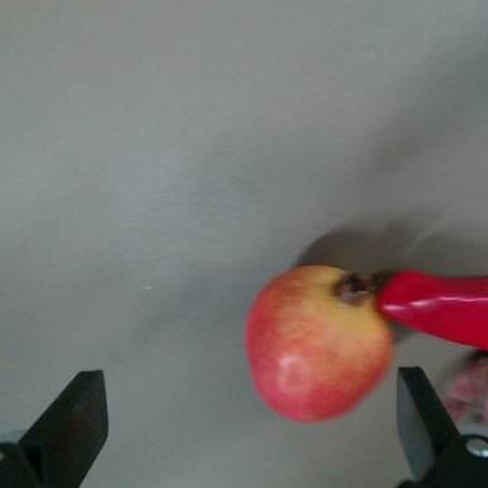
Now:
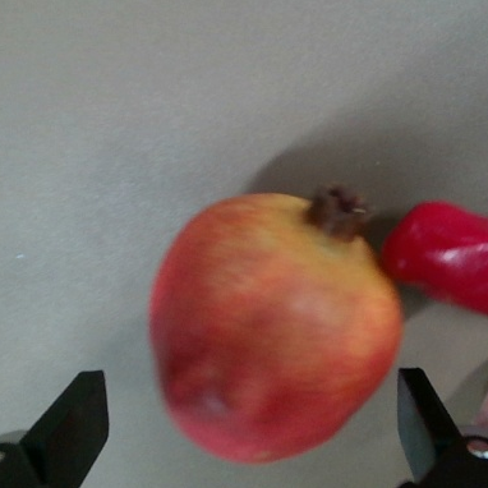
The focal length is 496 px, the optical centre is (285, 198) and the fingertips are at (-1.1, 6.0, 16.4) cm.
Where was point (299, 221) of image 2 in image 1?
[329, 293]
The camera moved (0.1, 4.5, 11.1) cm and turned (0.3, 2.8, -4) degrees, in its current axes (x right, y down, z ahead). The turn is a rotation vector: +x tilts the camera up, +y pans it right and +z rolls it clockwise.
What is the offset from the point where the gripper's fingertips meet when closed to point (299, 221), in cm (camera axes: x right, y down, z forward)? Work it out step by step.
In image 1: (329, 293)
Lens distortion: small
With the camera's turn undone = (329, 293) rotated by (-0.3, -2.8, 4) degrees = (298, 297)
Shift in y = 297 - 221 = 76 px
Pixels from centre = 297 - 198 = 99 px
Depth = (focal length * move down - pixels from centre * move ahead) / shift = (496 * 4.5 - 99 * 11.1) / 76 = (2232 - 1098.9) / 76 = 1133.1 / 76 = 14.9 cm
Right of the camera = (x - centre x) * depth / focal length = (299 - 285) * 14.9 / 496 = 0.4 cm
Down from the camera = (y - centre y) * depth / focal length = (221 - 198) * 14.9 / 496 = 0.7 cm
From the fingertips = (right, down, depth) - fingertips = (0.4, 0.7, 14.9) - (-1.1, 6.0, 16.4) = (1.5, -5.3, -1.5) cm
Between the fingers? no
